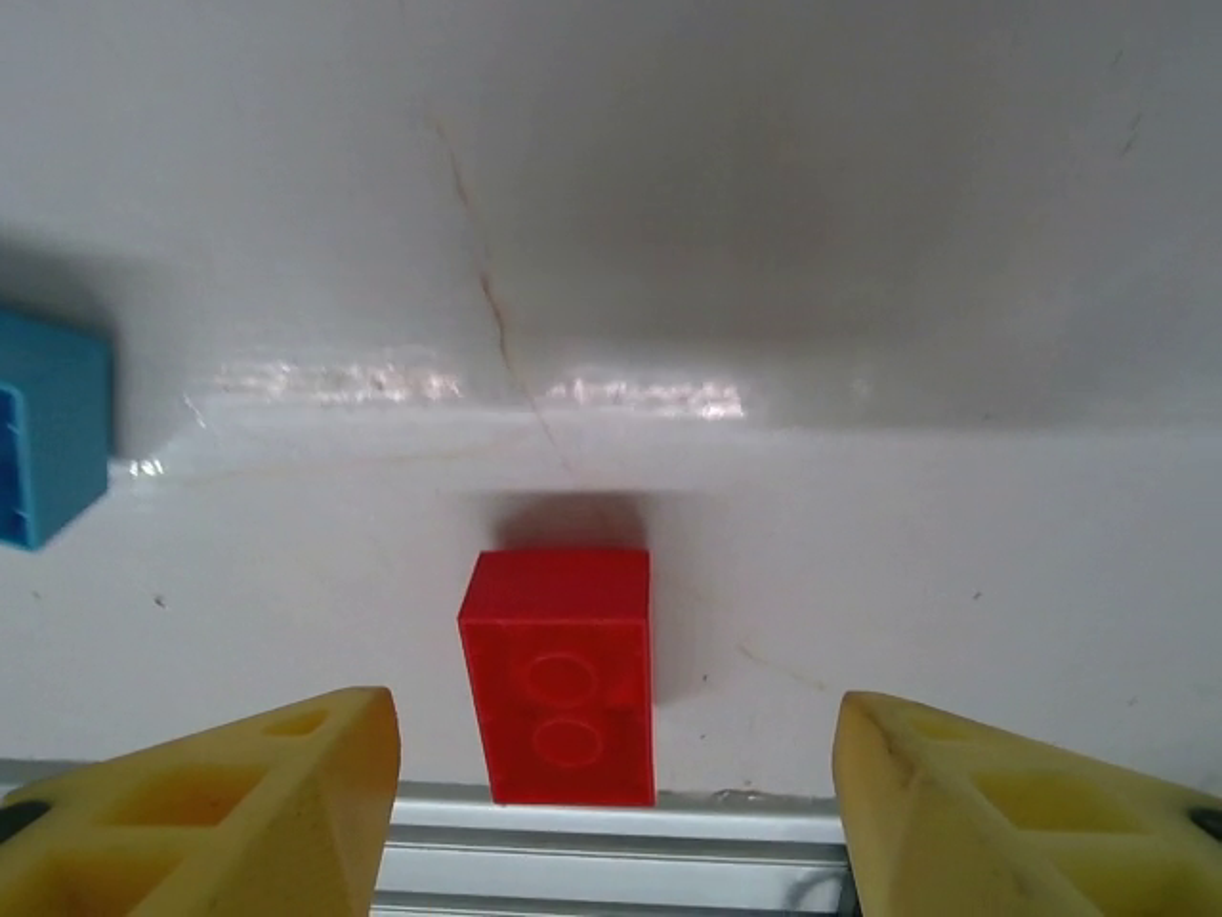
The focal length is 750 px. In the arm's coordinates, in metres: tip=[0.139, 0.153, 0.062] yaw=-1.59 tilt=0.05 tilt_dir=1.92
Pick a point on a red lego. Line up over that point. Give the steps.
Red lego: pixel (560, 698)
Spot straight below the gripper: (630, 513)
Error right in the image ~ -0.012 m
Error up in the image ~ -0.025 m
Image right, in the arm's axes = (cos(yaw), sin(yaw)) = (cos(-1.59), sin(-1.59)) = (-0.019, -1.000)
Image up, in the arm's axes = (-sin(yaw), cos(yaw)) = (1.000, -0.019)
Move = error right * image right + error up * image up = -0.012 * (-0.019, -1.000) + (-0.025) * (1.000, -0.019) = (-0.025, 0.012) m
Goal = tip + move = (0.139, 0.153) + (-0.025, 0.012) = (0.114, 0.165) m
Distance to move = sqrt((-0.025)**2 + 0.012**2) = 0.028 m
Lined up to begin with (within 0.02 m)? 0.028 >= 0.02, so no
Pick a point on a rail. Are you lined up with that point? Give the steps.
Rail: pixel (629, 841)
Spot straight below the gripper: (630, 513)
Error right in the image ~ 0.001 m
Error up in the image ~ -0.098 m
Image right, in the arm's axes = (cos(yaw), sin(yaw)) = (cos(-1.59), sin(-1.59)) = (-0.019, -1.000)
Image up, in the arm's axes = (-sin(yaw), cos(yaw)) = (1.000, -0.019)
Move = error right * image right + error up * image up = 0.001 * (-0.019, -1.000) + (-0.098) * (1.000, -0.019) = (-0.098, 0.001) m
Goal = tip + move = (0.139, 0.153) + (-0.098, 0.001) = (0.041, 0.154) m
Distance to move = sqrt((-0.098)**2 + 0.001**2) = 0.098 m
Lined up (within 0.02 m)? 0.098 >= 0.02, so no
